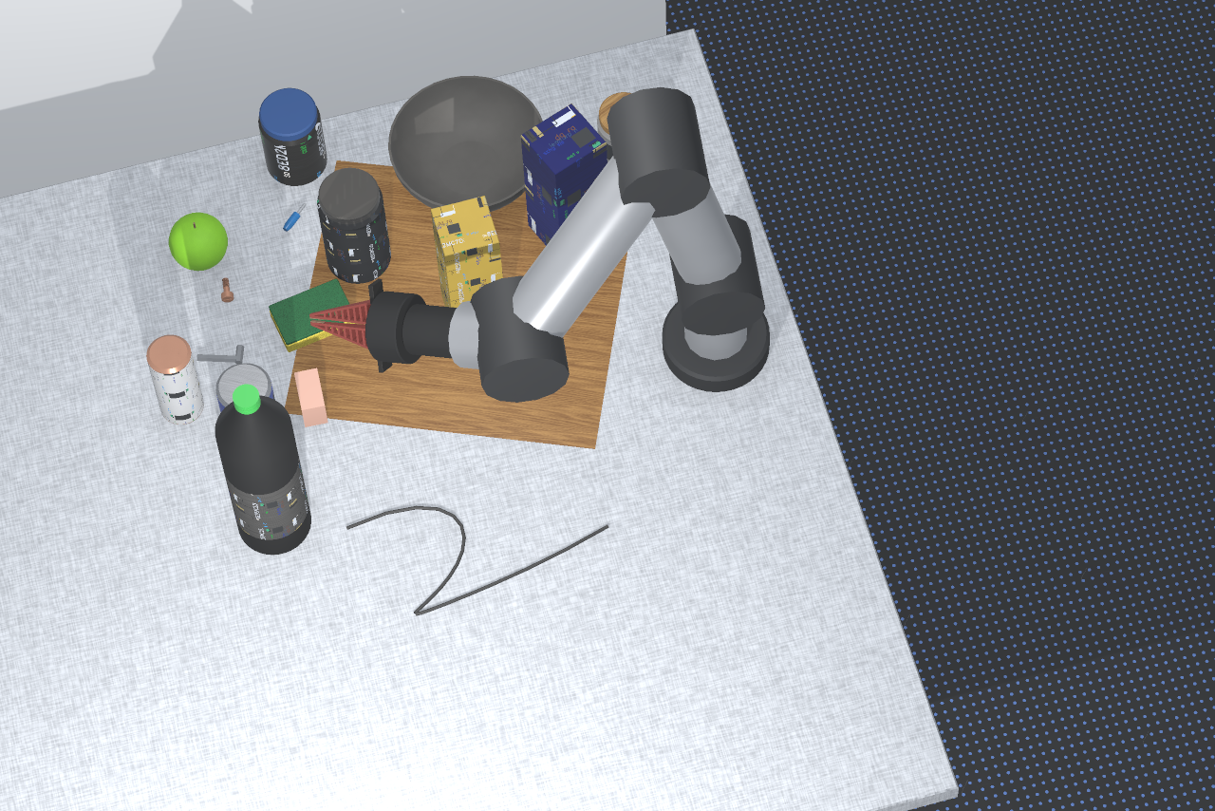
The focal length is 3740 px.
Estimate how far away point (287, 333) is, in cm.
454.8
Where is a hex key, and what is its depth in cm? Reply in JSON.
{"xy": [224, 358], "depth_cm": 455.3}
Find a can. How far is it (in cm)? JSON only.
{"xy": [175, 379], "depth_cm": 441.8}
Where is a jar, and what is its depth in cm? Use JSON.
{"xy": [292, 137], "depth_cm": 457.9}
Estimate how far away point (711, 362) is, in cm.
450.2
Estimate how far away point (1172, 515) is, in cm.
544.9
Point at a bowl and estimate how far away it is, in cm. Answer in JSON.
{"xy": [462, 141], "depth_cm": 469.8}
